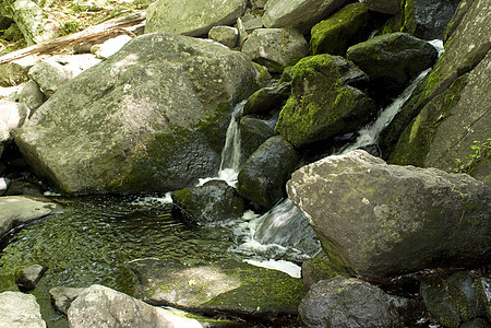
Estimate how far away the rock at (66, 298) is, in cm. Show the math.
Opposite edges: (49, 290), (83, 290)
True size ≈ 36.1 cm
Size in pixels = 83 − 49 = 34 px
Focal length ≈ 370 px
Depth = focal length × true size / size in pixels = 370 × 36.1 / 34 = 392.9 cm
